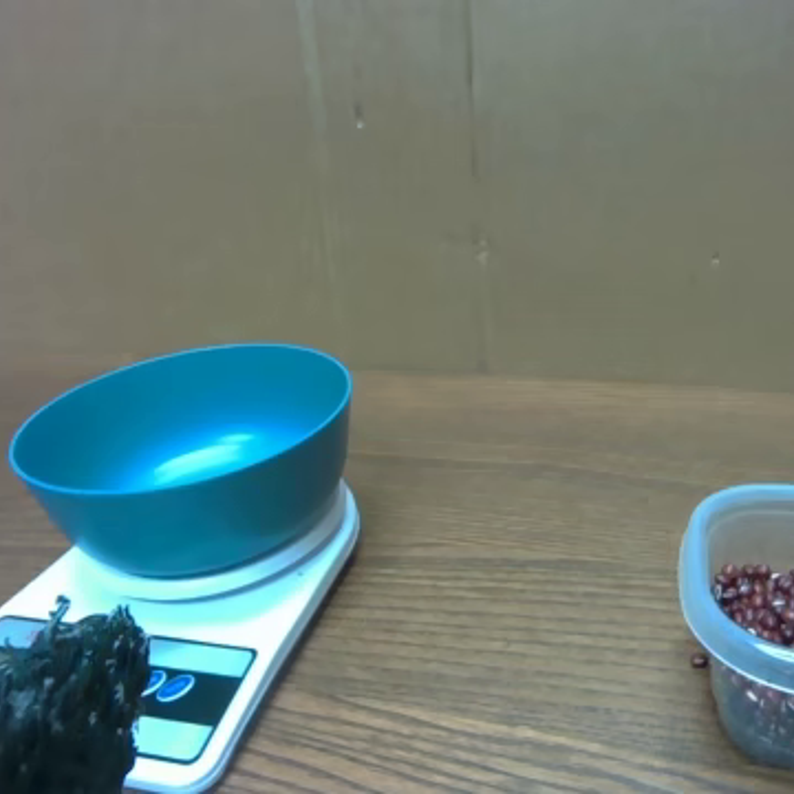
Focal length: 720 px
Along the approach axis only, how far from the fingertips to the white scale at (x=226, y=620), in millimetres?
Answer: 192
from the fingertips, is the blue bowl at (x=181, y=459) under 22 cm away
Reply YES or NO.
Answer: NO.
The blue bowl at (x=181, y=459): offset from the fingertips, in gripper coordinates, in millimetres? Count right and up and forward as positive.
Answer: -198, -147, 307
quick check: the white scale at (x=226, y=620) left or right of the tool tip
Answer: left
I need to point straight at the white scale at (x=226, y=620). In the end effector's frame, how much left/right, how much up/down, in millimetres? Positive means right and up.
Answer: -132, -169
